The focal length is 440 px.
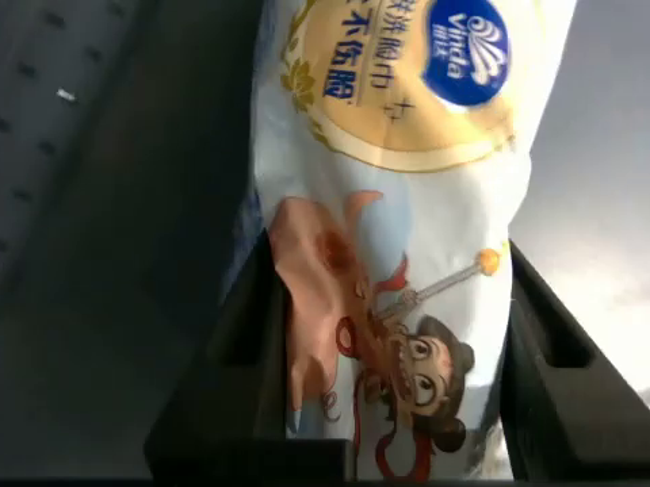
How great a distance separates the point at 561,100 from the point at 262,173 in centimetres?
14.9

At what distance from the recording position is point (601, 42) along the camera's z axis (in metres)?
0.18

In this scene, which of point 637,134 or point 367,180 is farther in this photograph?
point 637,134

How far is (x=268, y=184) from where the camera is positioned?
100 millimetres

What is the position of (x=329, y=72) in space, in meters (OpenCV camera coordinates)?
(0.001, -0.035, 0.093)

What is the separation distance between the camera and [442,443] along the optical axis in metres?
0.08

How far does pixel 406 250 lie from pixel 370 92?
0.03 metres

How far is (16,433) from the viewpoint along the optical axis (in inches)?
8.39

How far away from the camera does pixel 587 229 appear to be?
175 millimetres

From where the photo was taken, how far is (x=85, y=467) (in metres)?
0.20

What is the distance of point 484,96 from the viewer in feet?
0.29

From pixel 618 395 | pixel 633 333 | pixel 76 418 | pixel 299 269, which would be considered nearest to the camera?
pixel 618 395

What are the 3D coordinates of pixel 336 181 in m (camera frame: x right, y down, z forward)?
(0.003, -0.012, 0.092)

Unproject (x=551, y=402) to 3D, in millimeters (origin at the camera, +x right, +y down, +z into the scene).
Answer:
(39, 27, 74)

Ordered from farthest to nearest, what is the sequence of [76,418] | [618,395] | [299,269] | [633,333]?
[76,418], [633,333], [299,269], [618,395]

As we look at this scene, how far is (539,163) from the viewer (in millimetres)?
184

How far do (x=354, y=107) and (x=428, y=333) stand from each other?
0.05 metres

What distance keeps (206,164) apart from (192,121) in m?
0.02

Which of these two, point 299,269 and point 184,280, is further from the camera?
point 184,280

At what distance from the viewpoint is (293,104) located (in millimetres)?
96

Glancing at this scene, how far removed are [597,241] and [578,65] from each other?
0.248 feet

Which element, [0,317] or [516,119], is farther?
[0,317]

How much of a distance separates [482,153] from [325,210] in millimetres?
33
